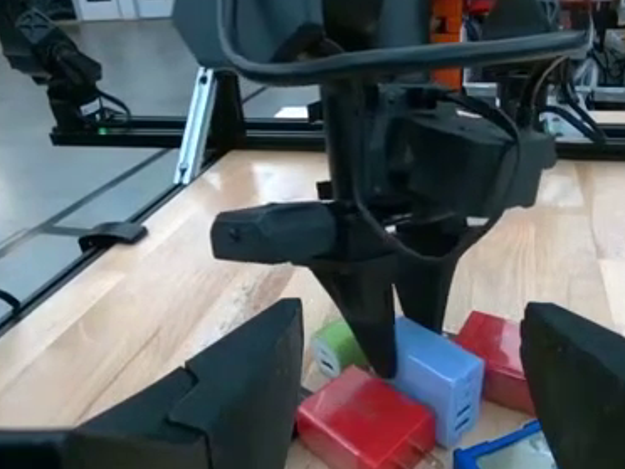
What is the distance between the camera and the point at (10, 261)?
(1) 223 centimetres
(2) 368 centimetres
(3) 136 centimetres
(1) 223 centimetres
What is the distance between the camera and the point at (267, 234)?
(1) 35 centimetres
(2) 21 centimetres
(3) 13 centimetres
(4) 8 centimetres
(2) 21 centimetres
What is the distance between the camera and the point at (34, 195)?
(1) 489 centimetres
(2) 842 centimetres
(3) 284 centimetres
(3) 284 centimetres
